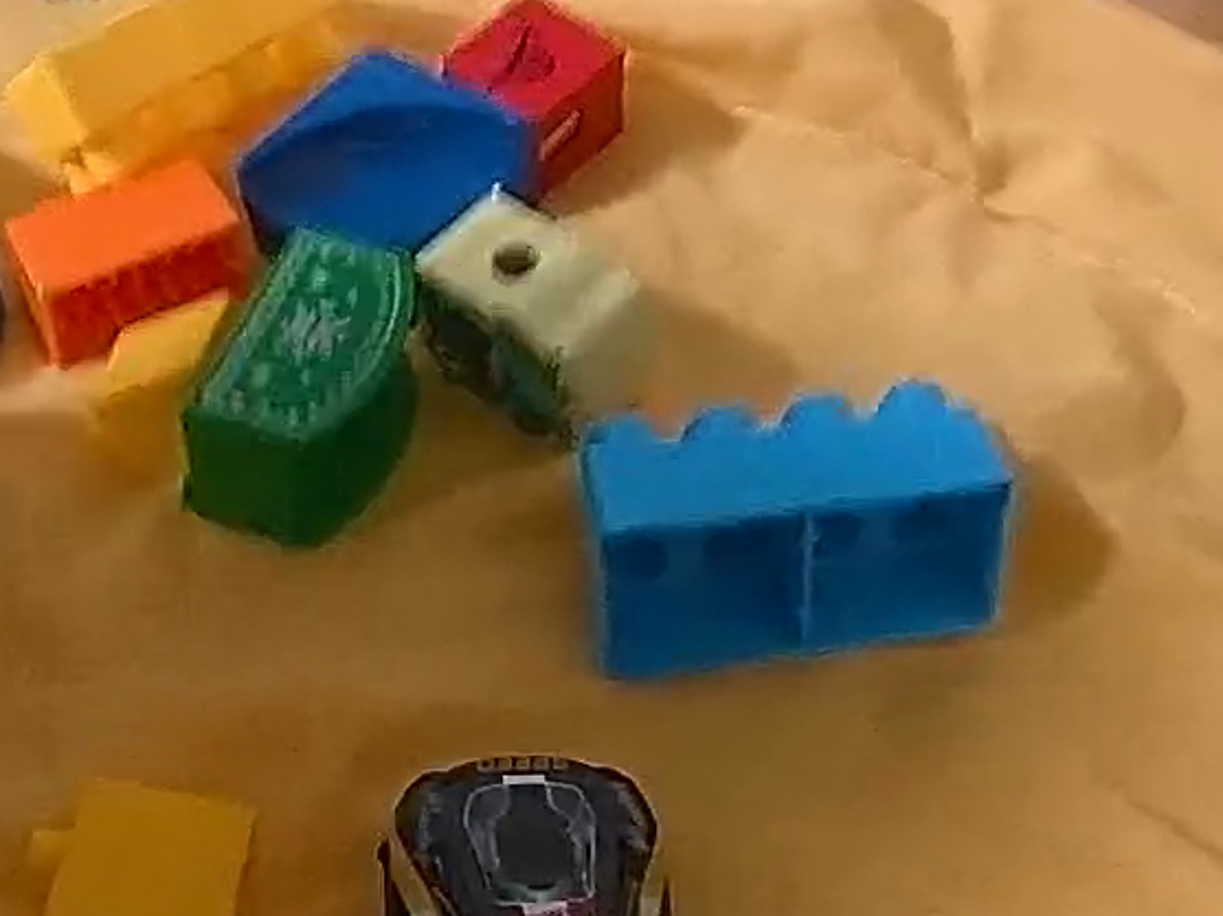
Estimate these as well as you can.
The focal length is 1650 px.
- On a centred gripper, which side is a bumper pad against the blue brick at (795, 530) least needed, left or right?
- Left
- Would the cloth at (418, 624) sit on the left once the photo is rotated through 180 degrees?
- No
